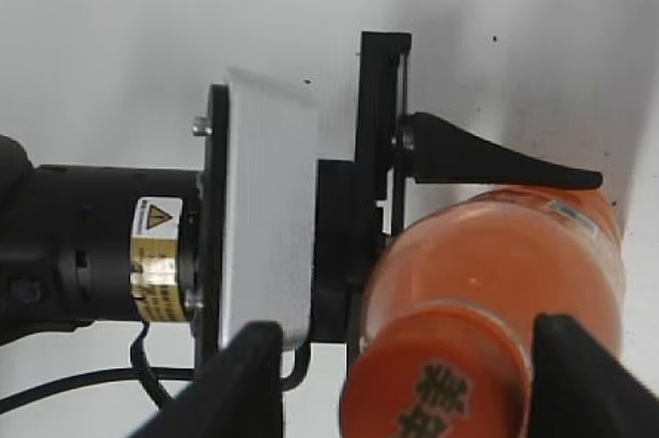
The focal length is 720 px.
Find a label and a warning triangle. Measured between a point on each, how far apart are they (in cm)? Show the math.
Label: at (153, 247), depth ≈ 23.7 cm
Warning triangle: at (156, 216), depth ≈ 23.9 cm
Gap in the image plane ≈ 1.0 cm
Depth gap = 23.9 - 23.7 = 0.2 cm
Total distance = √(gap in the image plane² + depth gap²) = √(1.0² + 0.2²) = 1.0 cm
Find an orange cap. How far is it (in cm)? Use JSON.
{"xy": [436, 395], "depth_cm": 10.9}
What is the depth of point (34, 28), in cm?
40.2
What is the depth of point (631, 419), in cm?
8.6
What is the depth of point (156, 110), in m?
0.387
